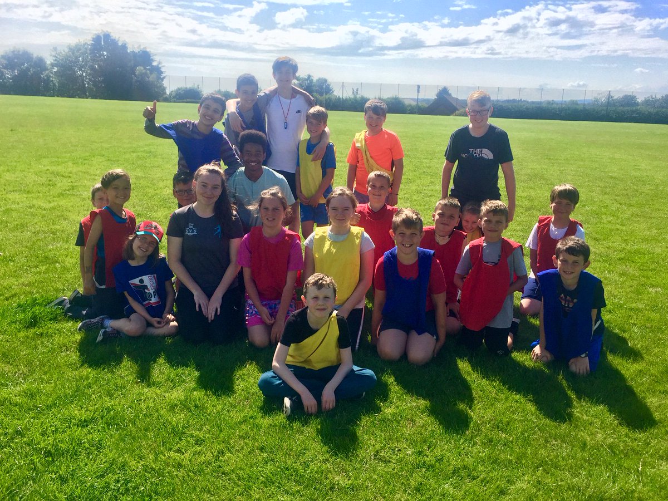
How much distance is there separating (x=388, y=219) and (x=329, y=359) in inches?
75.2

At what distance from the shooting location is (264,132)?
5.92m

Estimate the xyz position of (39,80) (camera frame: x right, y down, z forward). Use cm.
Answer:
(-4525, -2607, 7219)

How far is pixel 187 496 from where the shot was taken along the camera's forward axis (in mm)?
2723

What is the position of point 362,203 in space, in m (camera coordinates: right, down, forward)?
(0.37, -0.62, 6.18)

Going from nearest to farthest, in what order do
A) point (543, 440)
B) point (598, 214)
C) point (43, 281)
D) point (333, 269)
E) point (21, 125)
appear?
point (543, 440) → point (333, 269) → point (43, 281) → point (598, 214) → point (21, 125)

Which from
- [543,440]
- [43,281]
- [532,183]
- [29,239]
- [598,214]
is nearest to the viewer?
[543,440]

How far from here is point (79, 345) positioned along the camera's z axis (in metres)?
4.26

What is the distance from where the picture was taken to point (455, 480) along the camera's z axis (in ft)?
9.48

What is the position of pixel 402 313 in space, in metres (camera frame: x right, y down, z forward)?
(0.63, 0.57, 4.31)

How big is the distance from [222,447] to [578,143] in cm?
2800

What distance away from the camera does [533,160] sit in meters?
18.4

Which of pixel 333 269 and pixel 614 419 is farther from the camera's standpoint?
pixel 333 269

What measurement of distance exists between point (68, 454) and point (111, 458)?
0.29m

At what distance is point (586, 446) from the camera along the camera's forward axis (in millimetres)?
3168

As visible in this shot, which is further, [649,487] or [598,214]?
[598,214]

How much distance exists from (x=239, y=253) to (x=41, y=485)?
7.68 feet

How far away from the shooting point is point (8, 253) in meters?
6.46

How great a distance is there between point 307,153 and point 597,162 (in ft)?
54.5

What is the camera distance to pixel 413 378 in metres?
3.94

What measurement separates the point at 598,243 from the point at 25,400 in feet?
27.3

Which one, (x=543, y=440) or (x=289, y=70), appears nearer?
(x=543, y=440)

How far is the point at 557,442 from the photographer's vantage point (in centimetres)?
321
